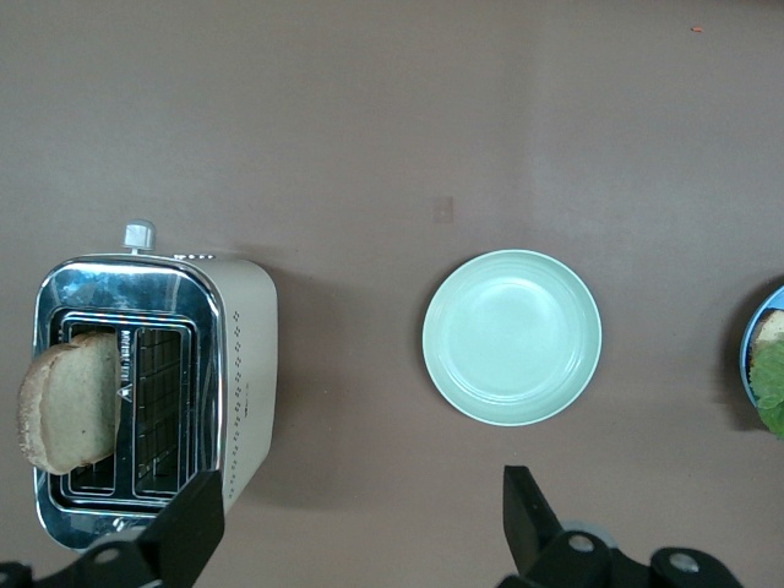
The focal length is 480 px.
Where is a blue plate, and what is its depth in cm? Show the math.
Position in the image: (512, 325)
Edges: (423, 338), (600, 338)
Size in pixels = 600 - 423 = 177 px
Actual size ≈ 19.9 cm
Depth = focal length · actual size / size in pixels = 480 · 19.9 / 177 = 54.0 cm
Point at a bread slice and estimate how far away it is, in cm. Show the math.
Position in the image: (69, 401)
Edges: (69, 343), (69, 471)
Size in pixels = 471 - 343 = 128 px
Actual size ≈ 9.6 cm
Depth = focal length · actual size / size in pixels = 480 · 9.6 / 128 = 36.0 cm
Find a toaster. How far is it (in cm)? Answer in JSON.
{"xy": [191, 319], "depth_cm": 36.7}
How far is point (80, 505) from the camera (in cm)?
38.3
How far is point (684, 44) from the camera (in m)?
0.524
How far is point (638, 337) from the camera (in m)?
0.551
